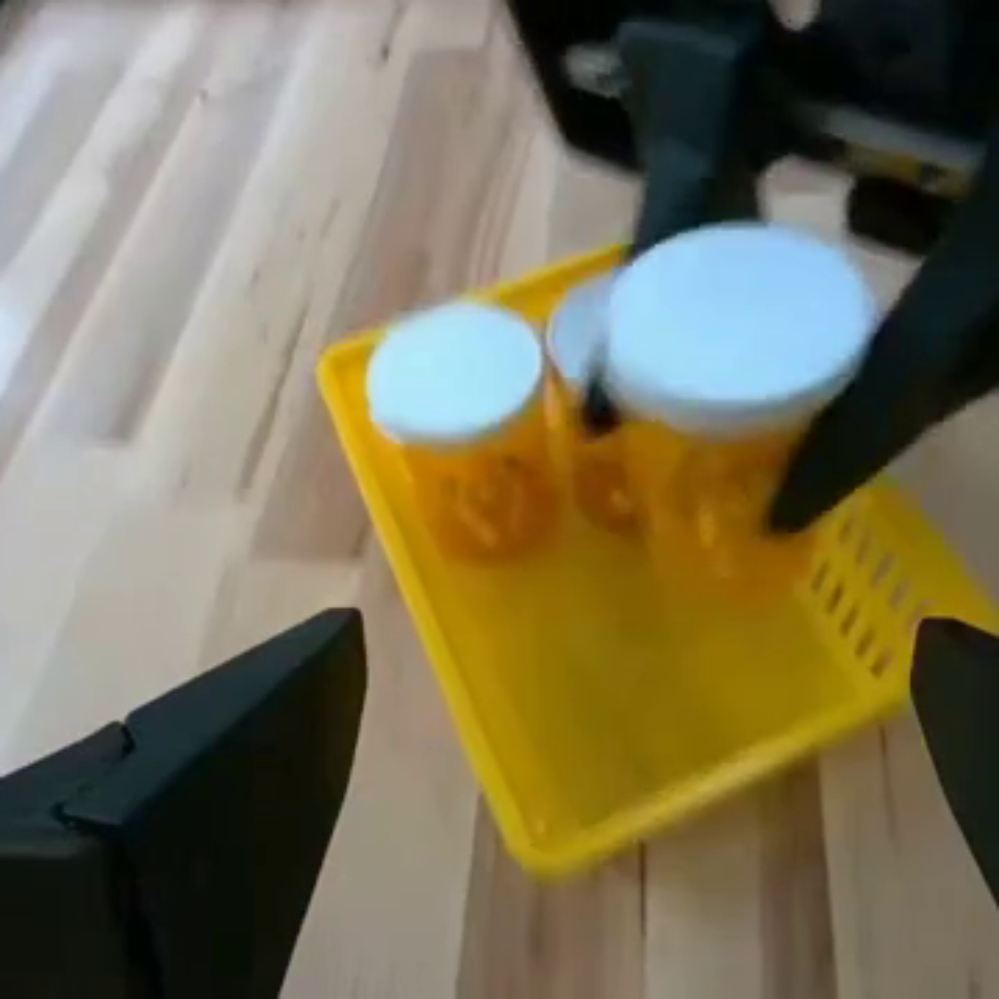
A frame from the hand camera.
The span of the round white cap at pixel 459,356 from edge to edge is 44 millimeters.
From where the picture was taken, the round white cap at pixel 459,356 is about 228 millimeters away.
